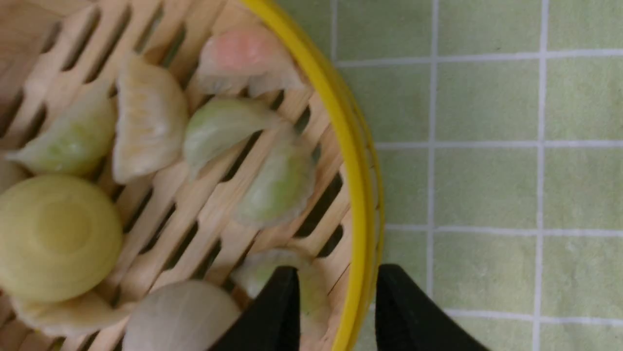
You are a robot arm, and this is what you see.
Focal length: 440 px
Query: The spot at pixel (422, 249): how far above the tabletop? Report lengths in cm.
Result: Measured up from the tabletop, the spot at pixel (422, 249) is at 0.0 cm.
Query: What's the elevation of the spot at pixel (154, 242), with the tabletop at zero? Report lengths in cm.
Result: The spot at pixel (154, 242) is 2.7 cm above the tabletop.
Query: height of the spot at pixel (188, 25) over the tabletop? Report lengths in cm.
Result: The spot at pixel (188, 25) is 2.8 cm above the tabletop.
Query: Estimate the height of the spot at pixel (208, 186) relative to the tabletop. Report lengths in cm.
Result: The spot at pixel (208, 186) is 3.0 cm above the tabletop.
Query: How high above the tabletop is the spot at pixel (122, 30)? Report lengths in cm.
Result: Relative to the tabletop, the height of the spot at pixel (122, 30) is 2.5 cm.
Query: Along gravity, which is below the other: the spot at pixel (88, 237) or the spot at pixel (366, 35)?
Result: The one that's lower is the spot at pixel (366, 35).
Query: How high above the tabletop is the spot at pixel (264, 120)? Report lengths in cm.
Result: Measured up from the tabletop, the spot at pixel (264, 120) is at 3.5 cm.
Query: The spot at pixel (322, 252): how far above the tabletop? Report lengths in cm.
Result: Measured up from the tabletop, the spot at pixel (322, 252) is at 2.7 cm.
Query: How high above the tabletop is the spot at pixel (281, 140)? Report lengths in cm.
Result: Relative to the tabletop, the height of the spot at pixel (281, 140) is 3.4 cm.
